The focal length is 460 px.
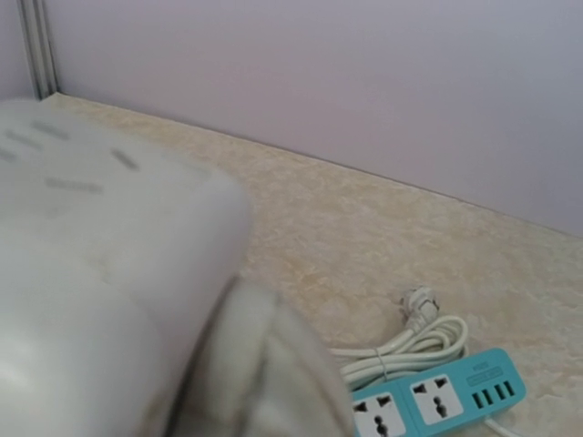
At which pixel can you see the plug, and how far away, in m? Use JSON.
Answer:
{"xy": [420, 307], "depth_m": 0.395}

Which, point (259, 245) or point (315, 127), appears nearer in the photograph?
point (259, 245)

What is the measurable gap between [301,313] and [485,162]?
30.7 cm

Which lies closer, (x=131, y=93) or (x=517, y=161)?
(x=517, y=161)

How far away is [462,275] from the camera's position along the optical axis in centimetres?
48.4

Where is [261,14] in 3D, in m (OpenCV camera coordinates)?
(-0.031, -0.256, 0.552)

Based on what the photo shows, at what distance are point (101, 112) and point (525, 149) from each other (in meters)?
0.61

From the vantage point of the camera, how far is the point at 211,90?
64.4 cm

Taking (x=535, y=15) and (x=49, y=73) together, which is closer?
(x=535, y=15)

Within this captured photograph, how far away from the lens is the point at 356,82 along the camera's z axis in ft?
1.83

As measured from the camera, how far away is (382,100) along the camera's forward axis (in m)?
0.56

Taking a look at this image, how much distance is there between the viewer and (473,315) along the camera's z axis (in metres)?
0.44

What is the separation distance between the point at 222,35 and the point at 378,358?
450 mm

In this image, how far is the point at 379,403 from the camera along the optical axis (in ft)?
1.06

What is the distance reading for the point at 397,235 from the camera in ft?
1.73

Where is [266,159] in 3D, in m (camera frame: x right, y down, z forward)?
(-0.028, -0.080, 0.624)

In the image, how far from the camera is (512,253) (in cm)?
51.9

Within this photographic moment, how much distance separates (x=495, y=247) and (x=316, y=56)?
1.040 ft
